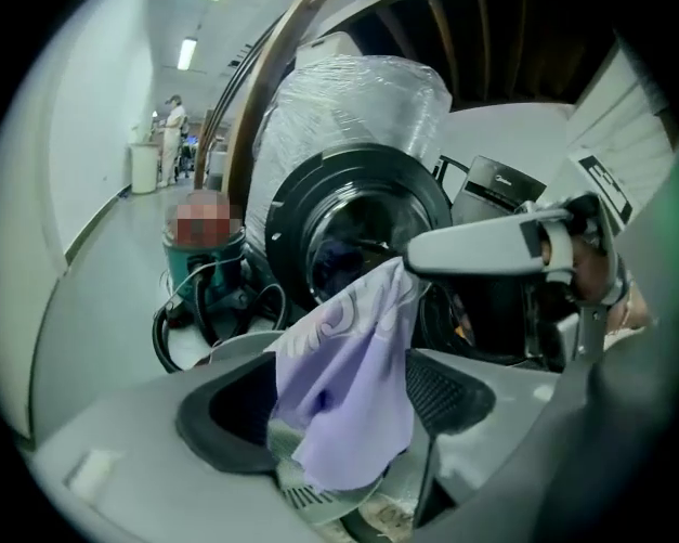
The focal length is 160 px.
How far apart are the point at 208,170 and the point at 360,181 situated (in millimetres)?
1376

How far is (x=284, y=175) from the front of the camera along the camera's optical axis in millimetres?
486

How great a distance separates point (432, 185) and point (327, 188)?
0.231m

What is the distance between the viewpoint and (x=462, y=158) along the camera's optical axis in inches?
40.98

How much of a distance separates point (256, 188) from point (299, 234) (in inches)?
17.54

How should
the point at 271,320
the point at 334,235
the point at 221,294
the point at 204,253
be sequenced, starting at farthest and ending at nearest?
the point at 271,320, the point at 221,294, the point at 204,253, the point at 334,235

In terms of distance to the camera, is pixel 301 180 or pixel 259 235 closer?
pixel 301 180

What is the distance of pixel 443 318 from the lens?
1.587 ft

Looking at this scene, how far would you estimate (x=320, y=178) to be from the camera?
29.7 centimetres

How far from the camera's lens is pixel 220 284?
0.550 meters

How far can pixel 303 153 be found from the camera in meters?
0.433

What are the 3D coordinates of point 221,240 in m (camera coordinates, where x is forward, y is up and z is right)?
(0.455, 0.101, -0.376)

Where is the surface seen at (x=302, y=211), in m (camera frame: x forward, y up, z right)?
(0.324, 0.124, -0.076)

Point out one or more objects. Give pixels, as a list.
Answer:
- plastic-wrapped appliance (352, 102)
- cloth (347, 384)
- person (173, 113)

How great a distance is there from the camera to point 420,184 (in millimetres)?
306

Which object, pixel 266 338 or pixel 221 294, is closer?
pixel 266 338

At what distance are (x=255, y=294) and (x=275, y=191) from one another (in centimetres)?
46.4

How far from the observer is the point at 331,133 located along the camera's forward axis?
1.255ft
